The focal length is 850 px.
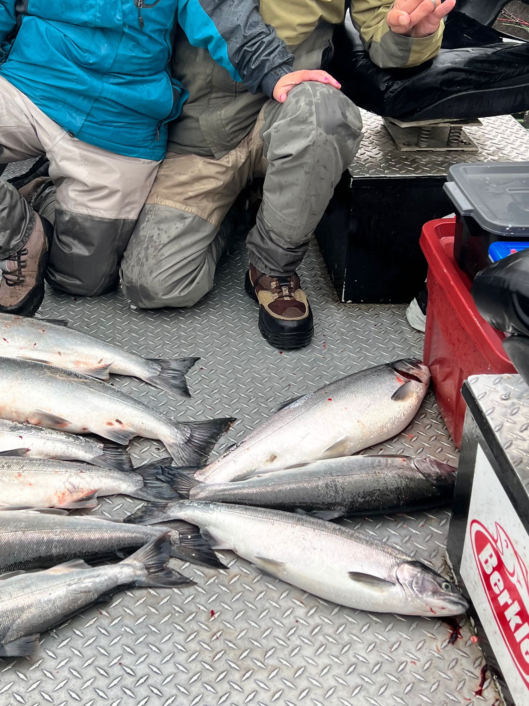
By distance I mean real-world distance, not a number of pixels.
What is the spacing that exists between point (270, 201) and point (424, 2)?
29.9 inches

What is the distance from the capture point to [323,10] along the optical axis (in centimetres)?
271

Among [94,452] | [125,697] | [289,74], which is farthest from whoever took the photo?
[289,74]

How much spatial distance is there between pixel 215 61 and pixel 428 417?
1324 millimetres

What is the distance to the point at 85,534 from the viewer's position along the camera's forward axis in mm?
1919

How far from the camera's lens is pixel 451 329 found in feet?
7.48

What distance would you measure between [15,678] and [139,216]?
1.61 metres

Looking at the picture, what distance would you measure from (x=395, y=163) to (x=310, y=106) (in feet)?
1.51

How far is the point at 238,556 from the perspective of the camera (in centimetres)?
201

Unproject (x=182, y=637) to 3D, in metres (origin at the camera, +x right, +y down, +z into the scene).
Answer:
(-0.17, 0.58, 1.84)

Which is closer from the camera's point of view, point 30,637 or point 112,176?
point 30,637

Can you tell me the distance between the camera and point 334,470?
7.00 feet

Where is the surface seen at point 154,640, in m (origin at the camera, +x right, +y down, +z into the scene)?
(-0.23, 0.58, 1.82)

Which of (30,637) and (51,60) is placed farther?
(51,60)

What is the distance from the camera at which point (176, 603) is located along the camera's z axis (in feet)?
6.26

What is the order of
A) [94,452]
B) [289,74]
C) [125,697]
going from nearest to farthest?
[125,697] → [94,452] → [289,74]

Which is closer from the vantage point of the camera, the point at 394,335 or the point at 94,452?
the point at 94,452

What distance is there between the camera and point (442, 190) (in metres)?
2.73

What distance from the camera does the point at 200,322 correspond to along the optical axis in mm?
2853

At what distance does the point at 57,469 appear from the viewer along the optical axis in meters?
2.08

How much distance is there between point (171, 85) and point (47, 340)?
946 mm

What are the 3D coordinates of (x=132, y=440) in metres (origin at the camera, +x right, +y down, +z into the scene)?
(-0.36, 0.23, 2.33)

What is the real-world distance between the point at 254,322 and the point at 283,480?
0.86 m
